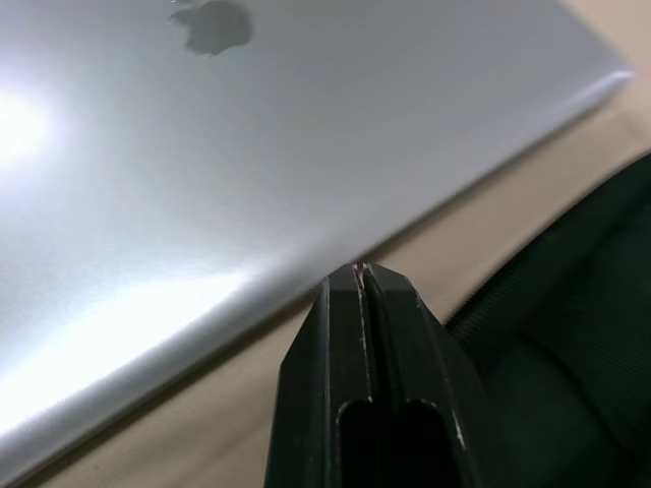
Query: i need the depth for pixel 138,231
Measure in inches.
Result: 3.6 inches
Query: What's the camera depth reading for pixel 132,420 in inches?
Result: 3.4 inches
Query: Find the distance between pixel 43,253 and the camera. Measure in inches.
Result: 3.4 inches
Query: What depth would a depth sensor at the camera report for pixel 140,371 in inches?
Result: 3.4 inches
